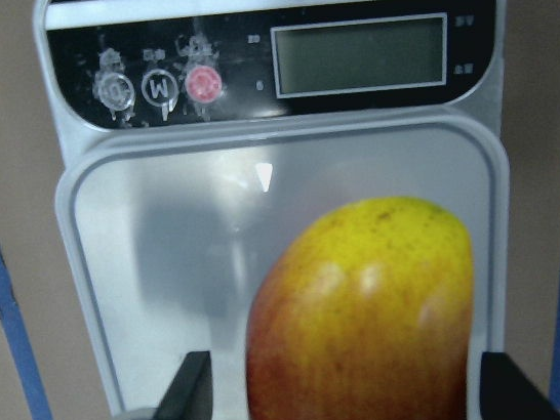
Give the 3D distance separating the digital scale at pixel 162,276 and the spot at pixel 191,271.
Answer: 1 cm
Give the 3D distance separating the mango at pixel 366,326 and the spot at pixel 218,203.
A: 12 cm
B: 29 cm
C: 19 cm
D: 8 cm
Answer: D: 8 cm
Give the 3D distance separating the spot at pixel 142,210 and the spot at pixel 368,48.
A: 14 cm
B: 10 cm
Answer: B: 10 cm
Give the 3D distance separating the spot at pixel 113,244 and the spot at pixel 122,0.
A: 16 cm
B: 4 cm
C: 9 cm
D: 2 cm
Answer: C: 9 cm
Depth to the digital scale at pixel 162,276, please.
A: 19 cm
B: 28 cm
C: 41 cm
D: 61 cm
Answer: A: 19 cm
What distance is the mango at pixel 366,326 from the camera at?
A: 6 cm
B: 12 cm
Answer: B: 12 cm
